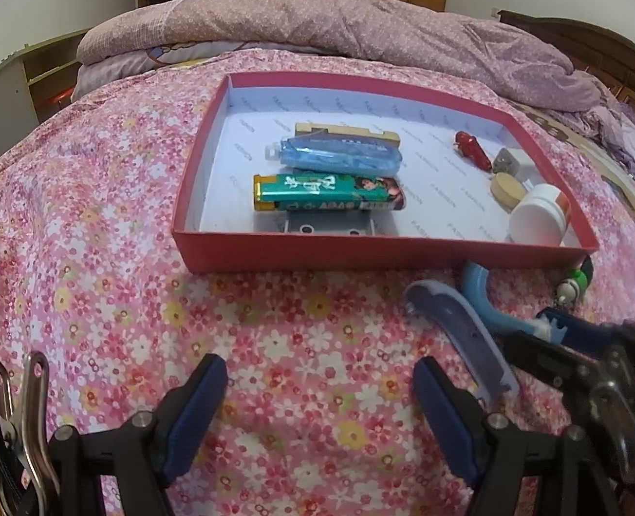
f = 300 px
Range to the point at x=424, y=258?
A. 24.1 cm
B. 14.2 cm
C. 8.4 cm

B

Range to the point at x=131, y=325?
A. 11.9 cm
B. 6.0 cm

A

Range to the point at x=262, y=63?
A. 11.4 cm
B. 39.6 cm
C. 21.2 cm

B

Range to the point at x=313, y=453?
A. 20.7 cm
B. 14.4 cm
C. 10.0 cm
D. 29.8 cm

C

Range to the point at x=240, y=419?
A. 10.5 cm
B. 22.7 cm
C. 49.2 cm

A

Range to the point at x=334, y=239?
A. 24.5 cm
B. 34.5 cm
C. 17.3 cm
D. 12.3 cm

D

